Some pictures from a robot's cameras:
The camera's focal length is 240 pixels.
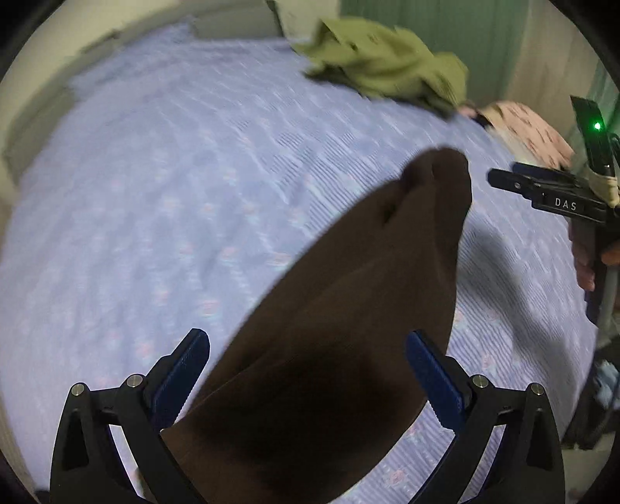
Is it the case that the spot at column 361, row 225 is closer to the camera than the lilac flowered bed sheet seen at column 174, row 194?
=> yes
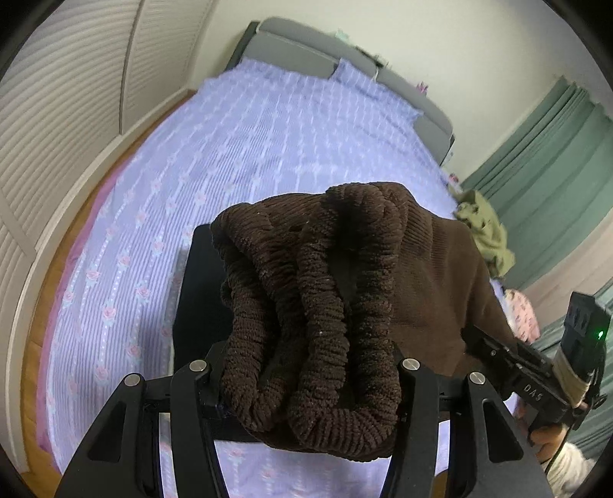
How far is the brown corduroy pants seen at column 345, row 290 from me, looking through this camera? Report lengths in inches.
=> around 3.3 in
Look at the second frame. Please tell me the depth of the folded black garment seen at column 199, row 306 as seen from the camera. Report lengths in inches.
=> around 10.1 in
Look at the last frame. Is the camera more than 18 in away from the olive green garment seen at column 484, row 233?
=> yes
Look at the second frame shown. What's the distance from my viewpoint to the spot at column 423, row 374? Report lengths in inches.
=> around 2.7 in
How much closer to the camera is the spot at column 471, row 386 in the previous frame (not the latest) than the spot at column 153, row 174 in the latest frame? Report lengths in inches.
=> 13.2 in
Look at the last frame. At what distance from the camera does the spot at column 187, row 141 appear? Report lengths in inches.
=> around 19.0 in
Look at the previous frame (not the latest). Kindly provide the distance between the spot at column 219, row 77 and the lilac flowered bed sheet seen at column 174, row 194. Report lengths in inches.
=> around 21.9 in
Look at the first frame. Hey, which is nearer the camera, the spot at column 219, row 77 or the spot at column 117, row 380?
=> the spot at column 117, row 380
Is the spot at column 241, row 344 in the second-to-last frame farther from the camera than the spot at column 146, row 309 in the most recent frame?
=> no
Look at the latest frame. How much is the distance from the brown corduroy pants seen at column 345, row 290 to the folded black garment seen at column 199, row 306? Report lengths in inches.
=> around 8.9 in
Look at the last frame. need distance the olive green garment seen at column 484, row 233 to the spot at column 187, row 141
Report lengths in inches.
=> around 54.0 in
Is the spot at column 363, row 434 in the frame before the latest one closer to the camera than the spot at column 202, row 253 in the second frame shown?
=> yes
